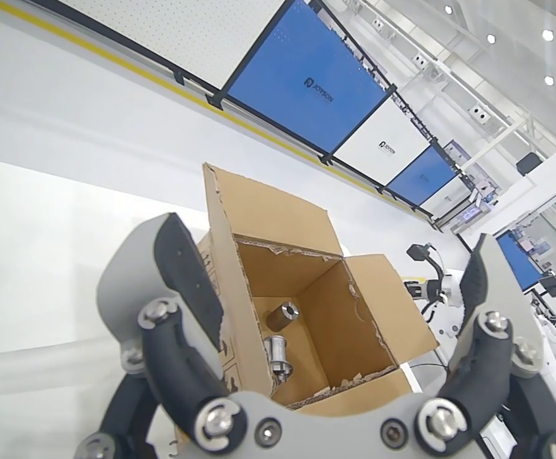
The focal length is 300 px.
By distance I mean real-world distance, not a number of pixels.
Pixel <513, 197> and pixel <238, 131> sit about 486 centimetres from each other.
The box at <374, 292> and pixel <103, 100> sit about 184 centimetres from each other.
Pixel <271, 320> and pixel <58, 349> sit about 31 centimetres from each other.
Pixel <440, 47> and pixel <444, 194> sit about 367 centimetres from each other.
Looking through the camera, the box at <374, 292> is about 57 centimetres away.
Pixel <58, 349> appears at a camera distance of 38 centimetres.
